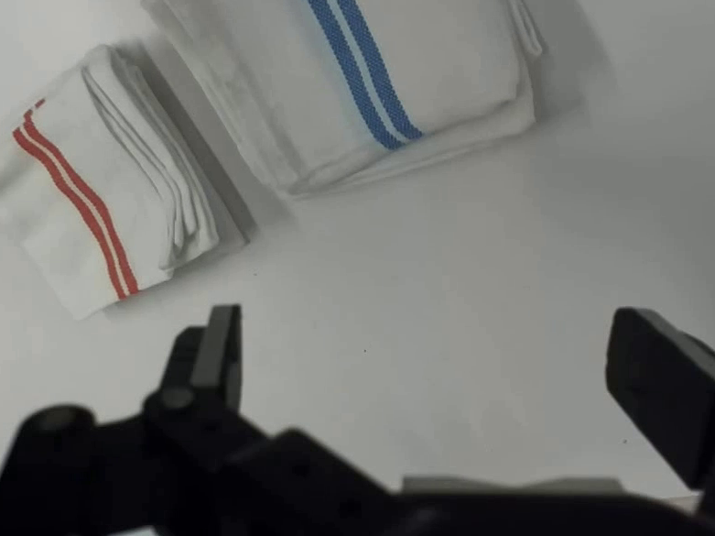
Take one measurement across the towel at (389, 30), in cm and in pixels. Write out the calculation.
True span ≈ 17.7 cm
Endpoints: (193, 73), (522, 2)
Span in the image = √((522 − 193)² + (73 − 2)²) = 337 px
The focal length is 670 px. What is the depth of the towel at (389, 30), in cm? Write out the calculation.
Distance from the camera = focal length × true span / span in the image = 670 × 17.7 / 337 = 35.2 cm
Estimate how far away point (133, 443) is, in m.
0.111
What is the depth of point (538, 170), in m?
0.376
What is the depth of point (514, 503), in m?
0.095
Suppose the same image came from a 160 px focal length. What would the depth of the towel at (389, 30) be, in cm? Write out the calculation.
Distance from the camera = focal length × true span / span in the image = 160 × 17.7 / 337 = 8.4 cm
